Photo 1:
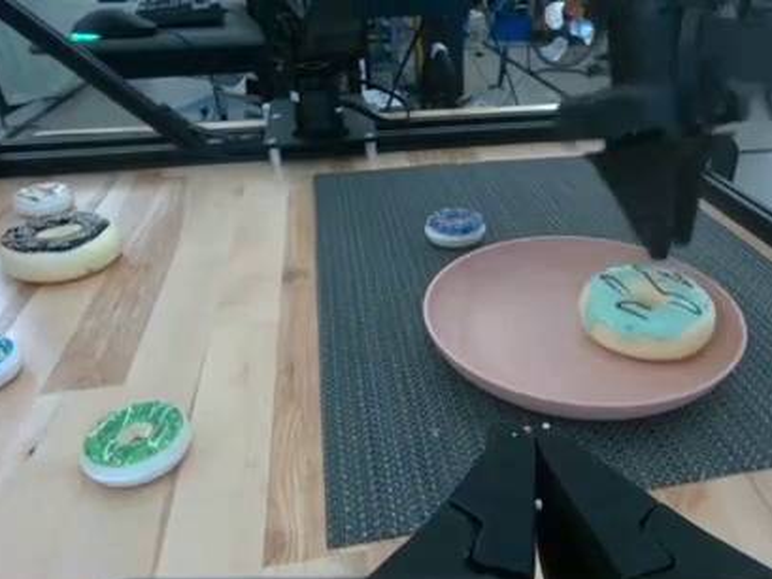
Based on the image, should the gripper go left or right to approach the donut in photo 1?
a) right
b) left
a
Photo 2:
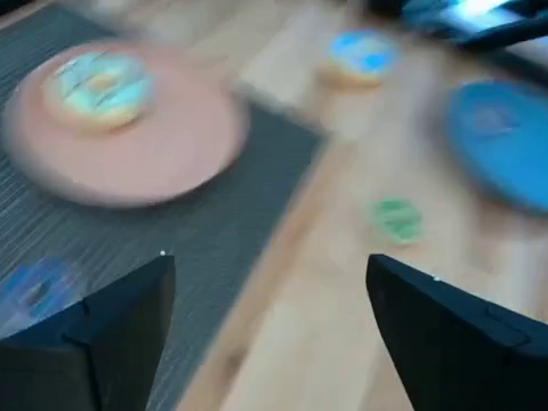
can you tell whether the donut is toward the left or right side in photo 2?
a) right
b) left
b
